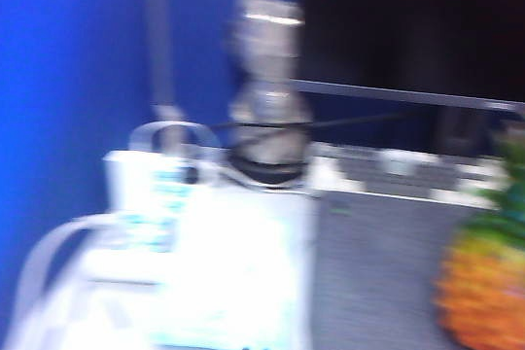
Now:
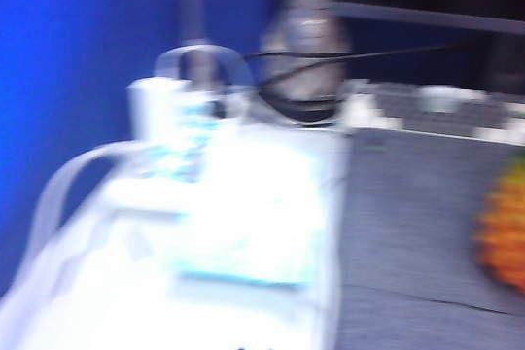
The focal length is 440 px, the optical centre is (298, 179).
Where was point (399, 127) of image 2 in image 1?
[362, 190]
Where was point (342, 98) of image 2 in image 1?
[308, 161]
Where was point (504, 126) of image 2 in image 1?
[456, 188]
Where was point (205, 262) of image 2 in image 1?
[184, 336]
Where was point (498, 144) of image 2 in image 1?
[453, 205]
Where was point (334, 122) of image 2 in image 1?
[302, 184]
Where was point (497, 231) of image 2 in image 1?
[452, 298]
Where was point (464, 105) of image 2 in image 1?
[419, 168]
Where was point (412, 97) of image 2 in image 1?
[372, 160]
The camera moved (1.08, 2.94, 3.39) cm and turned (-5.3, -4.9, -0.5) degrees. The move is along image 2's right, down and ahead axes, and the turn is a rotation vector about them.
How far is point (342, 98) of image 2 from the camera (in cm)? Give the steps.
Match in image 1: (308, 161)
Lens distortion: small
Without the rotation = (308, 161) rotated by (5.3, 4.9, 0.5) degrees = (346, 120)
Shift in y = 120 - 98 = 22 px
Pixels from centre = 120 - 179 = -59 px
Depth = (focal length * move down - pixels from centre * move ahead) / shift = (440 * 2.94 - (-59) * 3.39) / 22 = (1293.6 - (-200.01)) / 22 = 1493.61 / 22 = 67.9 cm
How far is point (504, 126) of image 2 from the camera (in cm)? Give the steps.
Match in image 1: (456, 188)
Lens distortion: small
Without the rotation = (456, 188) rotated by (5.3, 4.9, 0.5) degrees = (500, 148)
Shift in y = 148 - 126 = 22 px
Pixels from centre = 148 - 179 = -31 px
Depth = (focal length * move down - pixels from centre * move ahead) / shift = (440 * 2.94 - (-31) * 3.39) / 22 = (1293.6 - (-105.09)) / 22 = 1398.69 / 22 = 63.6 cm
